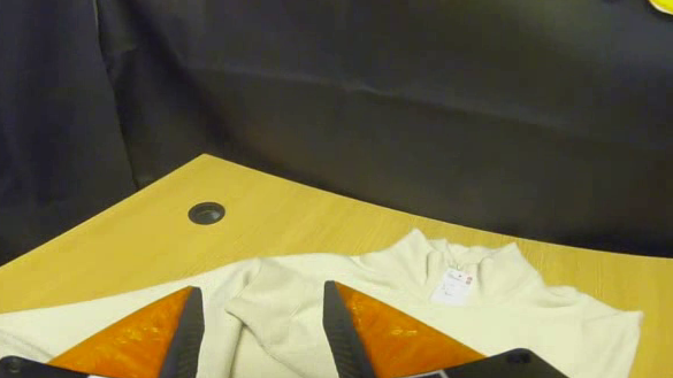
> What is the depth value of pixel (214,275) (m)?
0.410 m or so.
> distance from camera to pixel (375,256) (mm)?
It's about 458 mm away.
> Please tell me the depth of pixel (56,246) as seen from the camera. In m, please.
Looks like 0.408 m.
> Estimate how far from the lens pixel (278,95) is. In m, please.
It's 0.539 m away.
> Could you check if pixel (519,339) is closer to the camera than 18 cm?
No
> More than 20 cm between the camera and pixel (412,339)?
No
